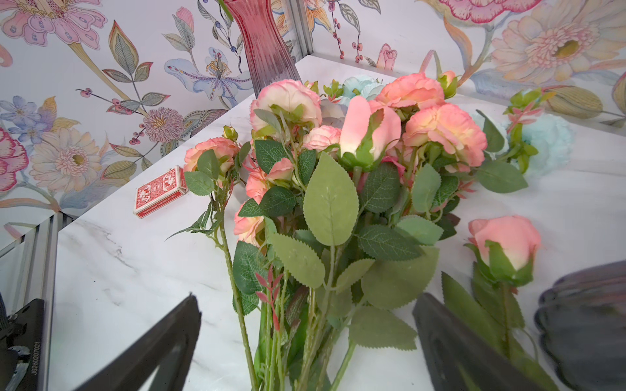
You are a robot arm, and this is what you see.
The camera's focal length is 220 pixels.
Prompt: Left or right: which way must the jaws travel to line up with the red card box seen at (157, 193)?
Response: Left.

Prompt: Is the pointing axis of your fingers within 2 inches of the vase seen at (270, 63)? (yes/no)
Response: No.

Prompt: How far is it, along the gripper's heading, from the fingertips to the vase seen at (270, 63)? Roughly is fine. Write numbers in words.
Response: Fourteen inches.

